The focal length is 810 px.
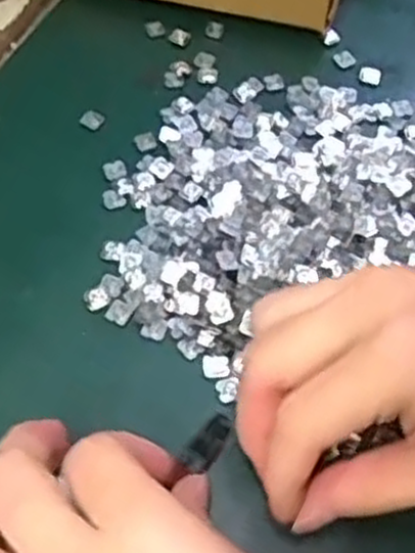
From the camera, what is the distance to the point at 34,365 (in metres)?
0.353

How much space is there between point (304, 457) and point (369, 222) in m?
0.145

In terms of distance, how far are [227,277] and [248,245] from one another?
1.9 centimetres

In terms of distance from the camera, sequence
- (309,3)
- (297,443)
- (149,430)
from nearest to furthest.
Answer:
(297,443)
(149,430)
(309,3)

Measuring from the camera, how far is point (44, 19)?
0.451 m

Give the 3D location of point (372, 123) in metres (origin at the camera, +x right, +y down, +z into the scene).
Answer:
(0.086, -0.080, 0.413)

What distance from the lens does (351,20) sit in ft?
1.455

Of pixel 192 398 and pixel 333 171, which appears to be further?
pixel 333 171

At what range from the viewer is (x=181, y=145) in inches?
16.00

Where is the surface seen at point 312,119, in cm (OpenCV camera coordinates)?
(5.4, -8.2, 41.3)

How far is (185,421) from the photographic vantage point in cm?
34.0

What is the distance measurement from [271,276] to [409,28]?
186 millimetres

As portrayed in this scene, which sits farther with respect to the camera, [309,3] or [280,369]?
[309,3]

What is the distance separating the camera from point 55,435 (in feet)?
1.019

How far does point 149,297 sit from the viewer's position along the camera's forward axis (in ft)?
1.201

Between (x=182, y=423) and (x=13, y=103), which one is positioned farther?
(x=13, y=103)

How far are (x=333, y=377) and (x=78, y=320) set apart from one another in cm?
13.7

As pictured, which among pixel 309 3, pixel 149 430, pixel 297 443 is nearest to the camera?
pixel 297 443

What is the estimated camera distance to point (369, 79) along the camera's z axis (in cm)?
42.8

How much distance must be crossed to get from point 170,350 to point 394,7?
24.6 cm

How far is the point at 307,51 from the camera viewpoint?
0.437m

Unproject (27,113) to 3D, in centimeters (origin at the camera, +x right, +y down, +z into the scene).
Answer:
(-9.4, -8.5, 41.8)

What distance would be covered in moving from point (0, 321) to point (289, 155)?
0.158 meters
